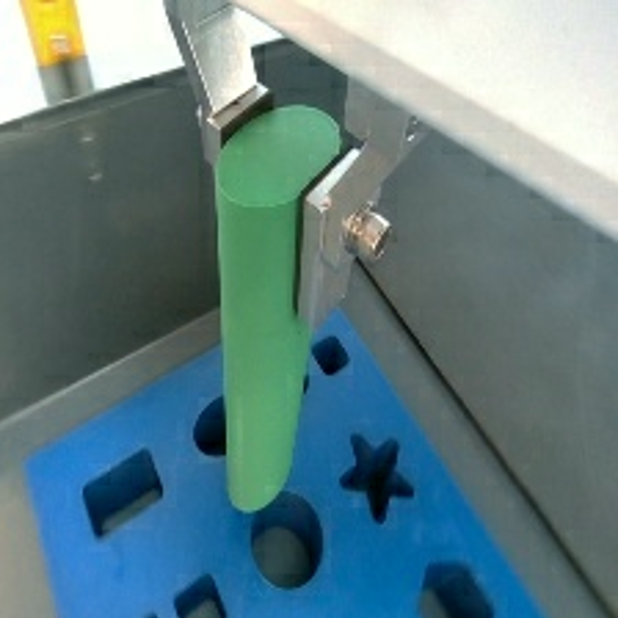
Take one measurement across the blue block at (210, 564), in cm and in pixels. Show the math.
Real span ≈ 23.9 cm
Endpoints: (57, 603), (464, 501)
Apparent span = √((464 − 57)² + (603 − 501)²) = 420 px
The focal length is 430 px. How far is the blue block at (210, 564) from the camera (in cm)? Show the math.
Depth = focal length × real span / apparent span = 430 × 23.9 / 420 = 24.5 cm
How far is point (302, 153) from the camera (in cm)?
11.5
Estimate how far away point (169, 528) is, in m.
0.25
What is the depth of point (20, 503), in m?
0.30
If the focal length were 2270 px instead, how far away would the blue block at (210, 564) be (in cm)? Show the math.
Depth = focal length × real span / apparent span = 2270 × 23.9 / 420 = 129.2 cm
